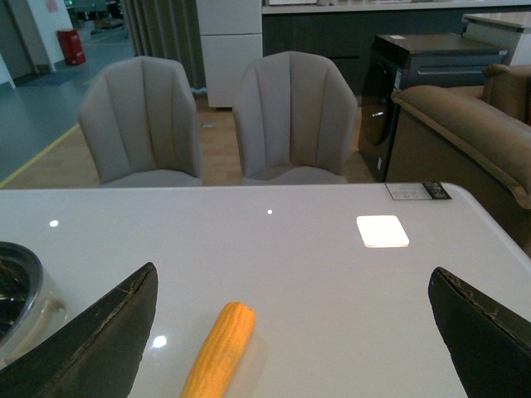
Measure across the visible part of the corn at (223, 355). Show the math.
Actual span ≈ 4.9 cm
Opposite edges: (201, 345), (238, 363)
Span in the image = √((238 − 201)² + (363 − 345)²) = 41 px
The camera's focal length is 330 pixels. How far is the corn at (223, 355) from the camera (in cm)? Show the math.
Depth = focal length × actual span / span in the image = 330 × 4.9 / 41 = 39.4 cm
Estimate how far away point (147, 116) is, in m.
1.26
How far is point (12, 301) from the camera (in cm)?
45.8
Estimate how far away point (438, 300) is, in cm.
9.6
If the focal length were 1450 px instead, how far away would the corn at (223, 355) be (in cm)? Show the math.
Depth = focal length × actual span / span in the image = 1450 × 4.9 / 41 = 173.3 cm
